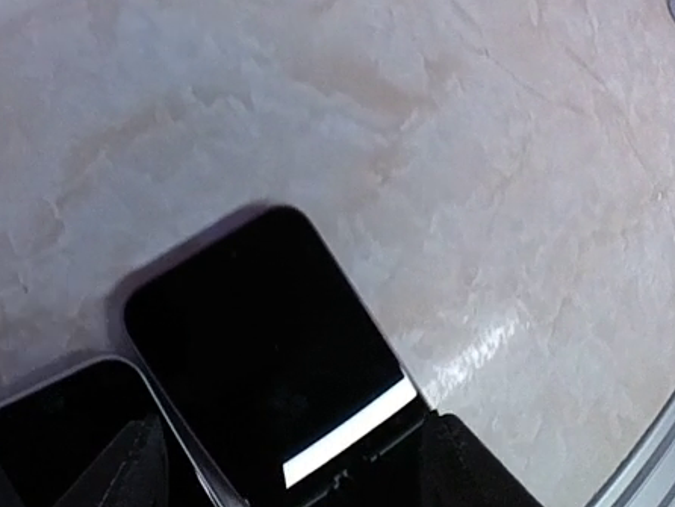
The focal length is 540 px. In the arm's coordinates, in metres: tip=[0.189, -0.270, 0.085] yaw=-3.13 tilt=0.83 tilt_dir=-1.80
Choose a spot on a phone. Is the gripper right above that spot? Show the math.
Phone: at (256, 336)
Spot straight below the gripper: (237, 413)
Gap right in the image: about 0.006 m
Gap up in the image: about 0.024 m
Image right, in the arm's axes = (cos(yaw), sin(yaw)) = (cos(-3.13), sin(-3.13)) = (-1.000, -0.012)
Image up, in the arm's axes = (-sin(yaw), cos(yaw)) = (0.012, -1.000)
Move = gap right * image right + gap up * image up = 0.006 * (-1.000, -0.012) + 0.024 * (0.012, -1.000) = (-0.006, -0.024) m
Target = tip + move = (0.189, -0.270) + (-0.006, -0.024) = (0.183, -0.294) m
Length of the move = sqrt((-0.006)^2 + (-0.024)^2) = 0.025 m
Lined up (within 0.02 m)? 0.025 >= 0.02, so no
